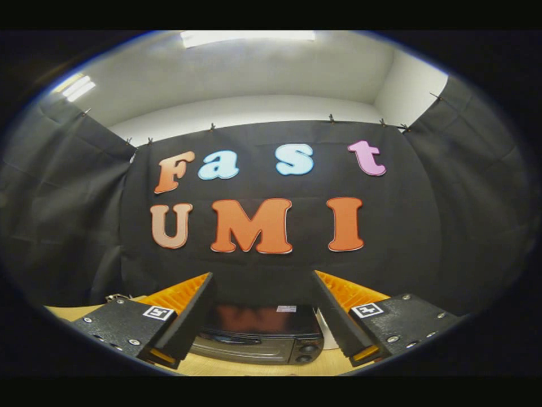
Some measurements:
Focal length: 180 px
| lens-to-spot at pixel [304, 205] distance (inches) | 34.1 |
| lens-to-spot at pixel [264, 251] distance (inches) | 32.5 |
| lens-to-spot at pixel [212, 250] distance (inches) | 33.7 |
